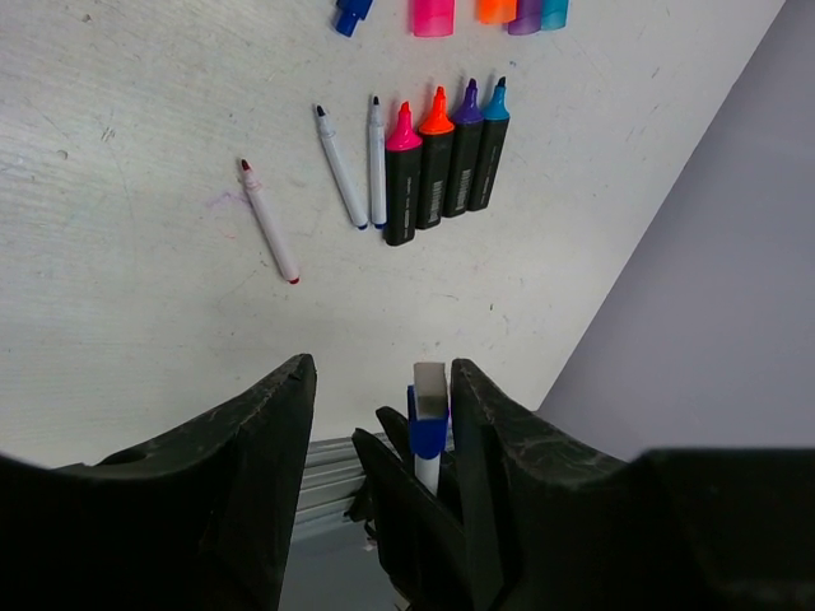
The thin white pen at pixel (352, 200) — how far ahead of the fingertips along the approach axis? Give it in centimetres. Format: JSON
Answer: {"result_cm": 17.5}
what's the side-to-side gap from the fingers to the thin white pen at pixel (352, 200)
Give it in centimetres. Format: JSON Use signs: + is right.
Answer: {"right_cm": -2.5}
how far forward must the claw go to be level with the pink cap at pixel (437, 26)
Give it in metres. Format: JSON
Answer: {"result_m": 0.225}
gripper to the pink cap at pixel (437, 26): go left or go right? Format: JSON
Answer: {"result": "right"}
